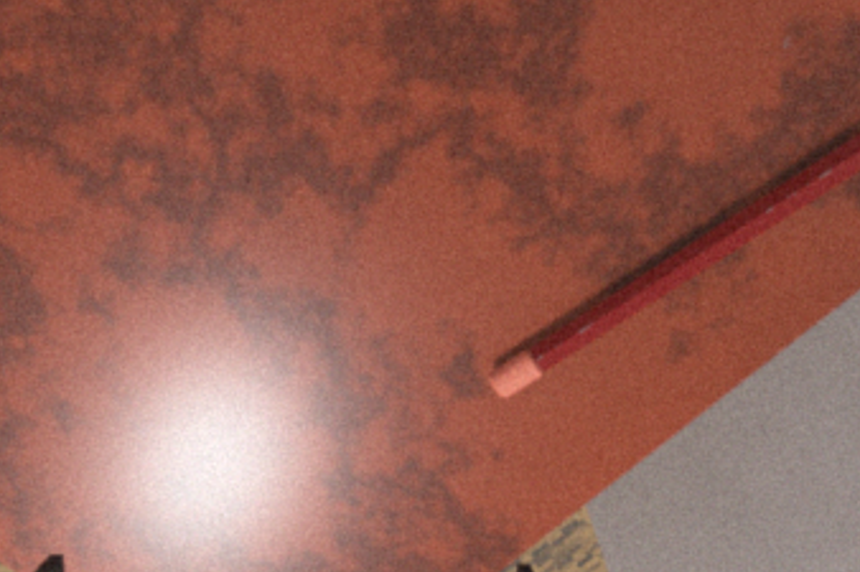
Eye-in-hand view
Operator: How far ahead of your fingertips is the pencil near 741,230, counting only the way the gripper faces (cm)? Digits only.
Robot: 9.4
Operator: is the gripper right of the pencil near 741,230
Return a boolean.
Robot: False
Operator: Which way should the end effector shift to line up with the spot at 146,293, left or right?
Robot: left
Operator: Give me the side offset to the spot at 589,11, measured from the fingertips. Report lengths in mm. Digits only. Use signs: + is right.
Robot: 71
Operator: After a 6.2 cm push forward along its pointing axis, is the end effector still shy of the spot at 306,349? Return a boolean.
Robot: True
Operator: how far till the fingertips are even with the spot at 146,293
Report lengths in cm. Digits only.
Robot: 11.5
